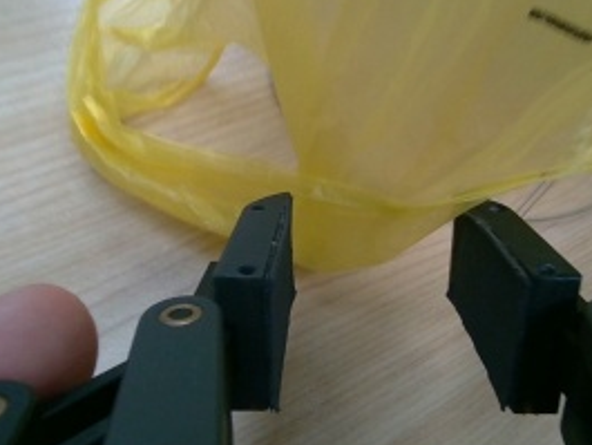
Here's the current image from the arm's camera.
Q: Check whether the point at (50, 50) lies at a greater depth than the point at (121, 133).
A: Yes
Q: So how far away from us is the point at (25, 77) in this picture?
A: Approximately 15.8 centimeters
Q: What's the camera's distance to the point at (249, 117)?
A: Approximately 15.4 centimeters
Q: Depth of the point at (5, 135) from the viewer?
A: Approximately 14.5 centimeters
